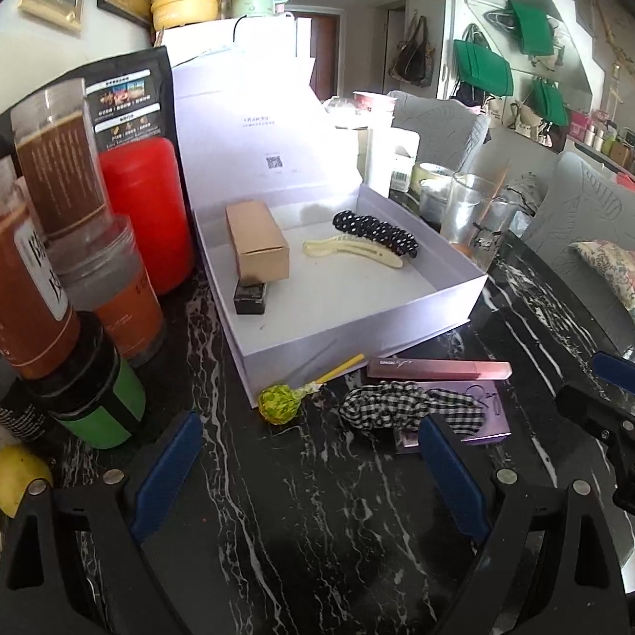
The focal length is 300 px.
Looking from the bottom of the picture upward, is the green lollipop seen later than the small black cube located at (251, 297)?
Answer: no
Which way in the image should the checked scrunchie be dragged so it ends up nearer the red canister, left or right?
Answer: left
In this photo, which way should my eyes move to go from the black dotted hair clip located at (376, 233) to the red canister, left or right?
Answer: left
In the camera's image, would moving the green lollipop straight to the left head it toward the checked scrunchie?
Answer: no
